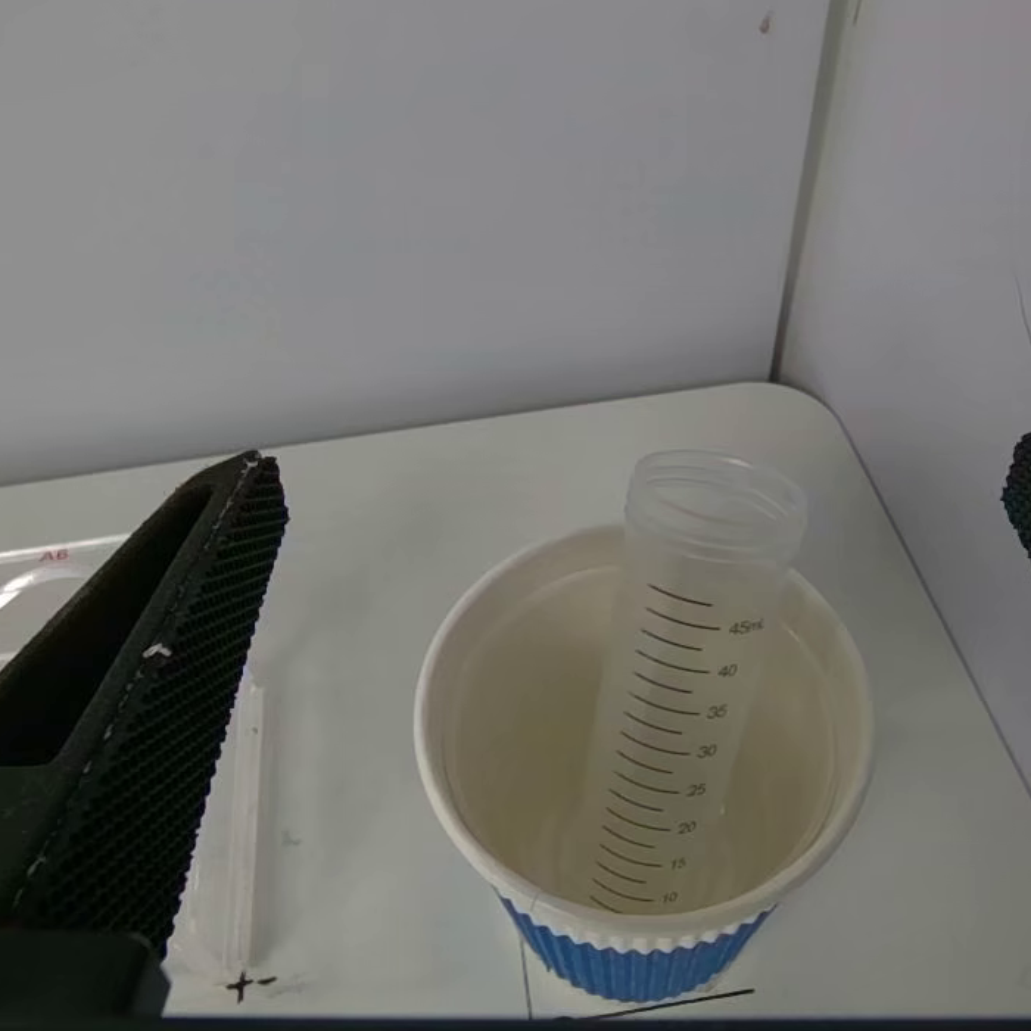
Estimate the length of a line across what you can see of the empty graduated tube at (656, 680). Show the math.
Real span ≈ 2.8 cm
Edges: (604, 671), (755, 697)
Apparent span = √((755 - 604)² + (697 - 671)²) = 153 px
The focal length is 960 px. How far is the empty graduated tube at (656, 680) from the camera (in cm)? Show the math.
Distance from the camera = focal length × real span / apparent span = 960 × 2.8 / 153 = 17.6 cm
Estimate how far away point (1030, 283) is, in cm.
20.5
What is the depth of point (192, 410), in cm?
33.0
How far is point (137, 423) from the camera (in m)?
0.329
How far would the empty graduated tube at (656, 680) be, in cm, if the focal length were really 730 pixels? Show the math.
Distance from the camera = focal length × real span / apparent span = 730 × 2.8 / 153 = 13.4 cm
